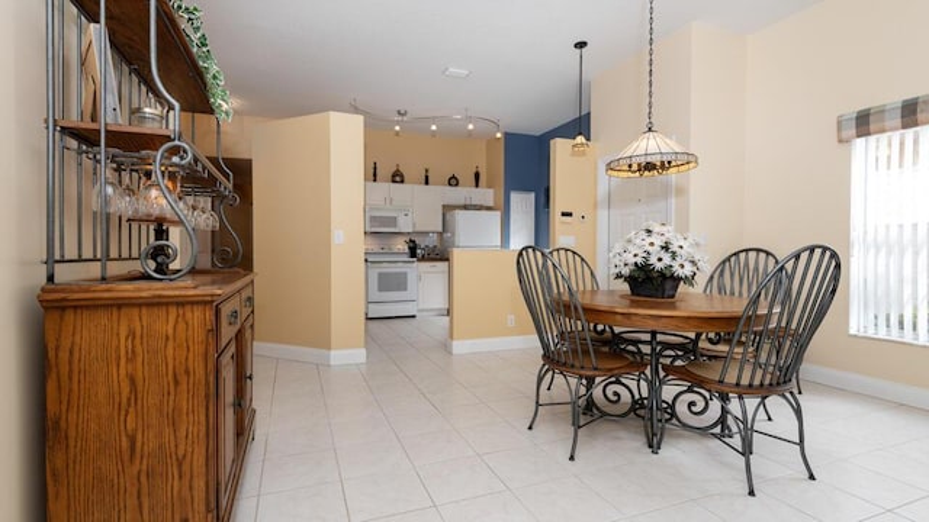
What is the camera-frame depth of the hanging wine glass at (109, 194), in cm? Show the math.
Edge pixels: (108, 168), (108, 213)
Real size across the line of sight ~ 14.3 cm
Size in pixels = 213 - 168 = 45 px
Focal length ~ 440 px
Distance from the camera = focal length * real size / size in pixels = 440 * 14.3 / 45 = 139.8 cm
